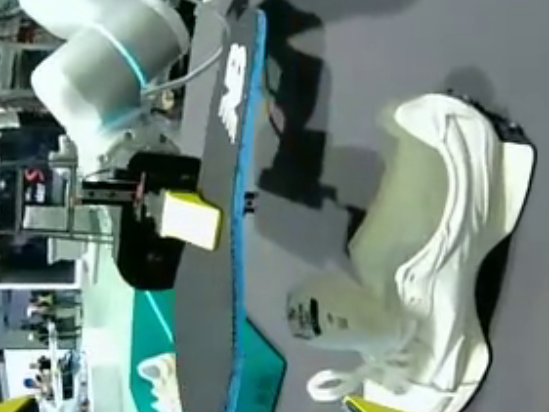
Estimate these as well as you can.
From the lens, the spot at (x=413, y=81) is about fifteen inches away.
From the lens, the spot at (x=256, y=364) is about twenty-one inches away.
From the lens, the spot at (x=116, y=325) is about one hundred ninety-four inches away.
